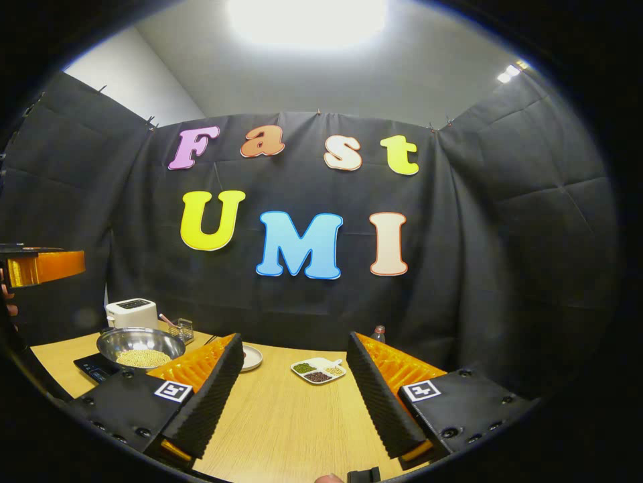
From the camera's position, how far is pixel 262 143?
932 mm

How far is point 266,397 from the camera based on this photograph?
1.395ft

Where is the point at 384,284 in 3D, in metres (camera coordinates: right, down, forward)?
(0.272, 0.207, 0.877)

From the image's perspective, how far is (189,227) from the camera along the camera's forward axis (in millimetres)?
865

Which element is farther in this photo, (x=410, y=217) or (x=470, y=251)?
(x=410, y=217)

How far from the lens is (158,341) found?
45.2cm

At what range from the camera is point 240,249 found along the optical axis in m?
0.879

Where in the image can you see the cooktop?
(92, 365)

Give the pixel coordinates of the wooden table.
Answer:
[281,422]

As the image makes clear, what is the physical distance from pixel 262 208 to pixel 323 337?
27.08 inches

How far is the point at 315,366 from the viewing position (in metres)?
0.625

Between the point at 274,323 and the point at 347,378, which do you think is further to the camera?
the point at 274,323

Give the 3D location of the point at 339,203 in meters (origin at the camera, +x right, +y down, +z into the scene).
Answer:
(0.079, -0.184, 0.911)

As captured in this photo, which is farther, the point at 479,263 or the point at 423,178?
the point at 423,178

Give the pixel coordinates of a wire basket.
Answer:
(183, 329)

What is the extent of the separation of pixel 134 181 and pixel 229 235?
2.591 feet

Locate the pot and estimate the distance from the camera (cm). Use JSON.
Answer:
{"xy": [140, 345], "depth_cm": 40.3}

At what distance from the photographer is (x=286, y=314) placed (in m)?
0.852

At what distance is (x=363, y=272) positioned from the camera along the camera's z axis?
88.2cm

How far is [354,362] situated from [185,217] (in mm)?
1024

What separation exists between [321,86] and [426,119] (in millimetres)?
1361
